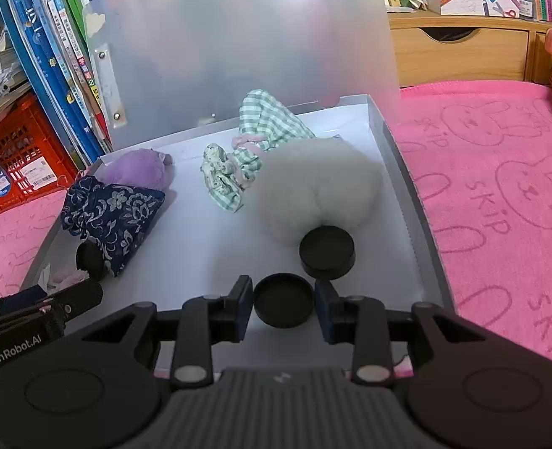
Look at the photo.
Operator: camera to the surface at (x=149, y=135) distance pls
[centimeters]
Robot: From where the picture was taken, the surface at (x=149, y=135) is about 31.7 cm away.
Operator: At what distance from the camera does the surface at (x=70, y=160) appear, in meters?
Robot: From where the picture was taken, the surface at (x=70, y=160) is about 0.357 m away.
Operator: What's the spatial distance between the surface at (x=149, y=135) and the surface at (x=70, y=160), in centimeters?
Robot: The estimated distance from the surface at (x=70, y=160) to the surface at (x=149, y=135) is 14.9 cm.
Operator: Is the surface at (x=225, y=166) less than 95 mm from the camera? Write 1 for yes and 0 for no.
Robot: 0
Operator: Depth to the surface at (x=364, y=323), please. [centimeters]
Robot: Seen from the camera, the surface at (x=364, y=323) lies at a depth of 8.0 cm.
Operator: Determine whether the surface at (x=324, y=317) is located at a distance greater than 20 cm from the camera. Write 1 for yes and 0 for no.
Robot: 0
